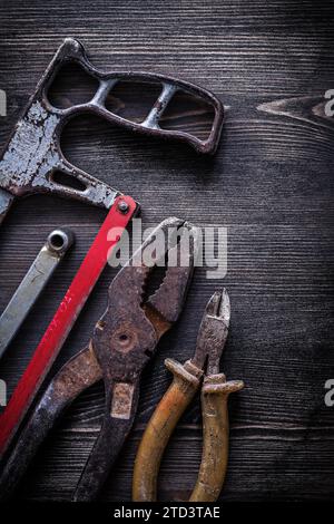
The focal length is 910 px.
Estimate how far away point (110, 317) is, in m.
0.62
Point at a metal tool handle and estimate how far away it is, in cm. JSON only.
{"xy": [135, 76], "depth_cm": 62.7}
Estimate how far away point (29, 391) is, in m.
0.63
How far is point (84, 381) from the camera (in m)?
0.62
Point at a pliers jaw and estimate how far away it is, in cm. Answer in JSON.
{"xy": [139, 313], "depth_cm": 62.0}
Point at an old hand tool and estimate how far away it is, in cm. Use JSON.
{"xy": [182, 401], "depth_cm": 61.7}
